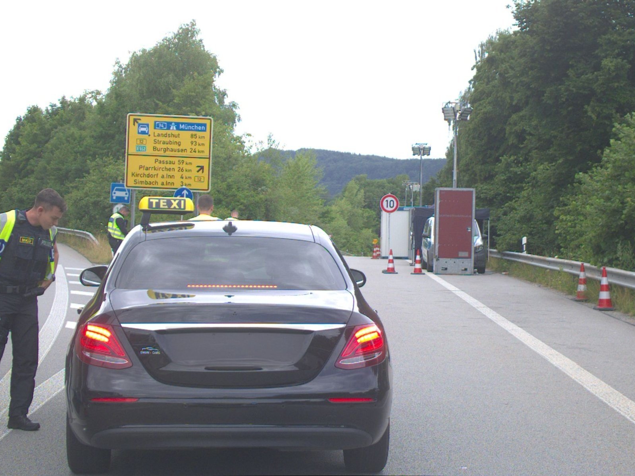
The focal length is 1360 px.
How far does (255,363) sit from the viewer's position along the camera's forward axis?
706 centimetres

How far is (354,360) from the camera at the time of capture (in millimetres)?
7049

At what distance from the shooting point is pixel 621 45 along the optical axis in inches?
1630

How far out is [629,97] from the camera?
4142 centimetres

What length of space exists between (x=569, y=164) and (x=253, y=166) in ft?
72.3

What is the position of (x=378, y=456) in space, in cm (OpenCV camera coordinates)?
(34, 121, 759)

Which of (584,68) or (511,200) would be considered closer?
(584,68)

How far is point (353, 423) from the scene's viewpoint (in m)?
6.92

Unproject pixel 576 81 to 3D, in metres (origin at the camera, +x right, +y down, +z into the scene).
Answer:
(8.11, -4.88, 42.51)

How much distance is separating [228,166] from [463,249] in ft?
73.3

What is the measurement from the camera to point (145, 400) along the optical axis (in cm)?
684

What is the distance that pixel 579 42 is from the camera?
43.2 m

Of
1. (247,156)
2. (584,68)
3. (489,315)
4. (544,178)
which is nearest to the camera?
(489,315)

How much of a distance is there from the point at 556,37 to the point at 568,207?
226 inches

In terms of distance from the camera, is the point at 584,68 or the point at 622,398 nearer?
the point at 622,398

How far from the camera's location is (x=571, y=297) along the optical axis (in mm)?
28581

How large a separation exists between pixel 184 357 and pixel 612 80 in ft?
118

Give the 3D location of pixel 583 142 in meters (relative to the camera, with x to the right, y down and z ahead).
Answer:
(8.40, -3.01, 42.94)

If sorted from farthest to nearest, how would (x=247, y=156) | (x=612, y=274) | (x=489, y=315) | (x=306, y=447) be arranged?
(x=247, y=156)
(x=612, y=274)
(x=489, y=315)
(x=306, y=447)

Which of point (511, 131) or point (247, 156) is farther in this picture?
point (247, 156)

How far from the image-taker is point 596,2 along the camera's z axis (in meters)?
42.0

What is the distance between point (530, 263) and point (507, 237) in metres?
6.85

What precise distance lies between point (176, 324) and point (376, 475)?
1.64m
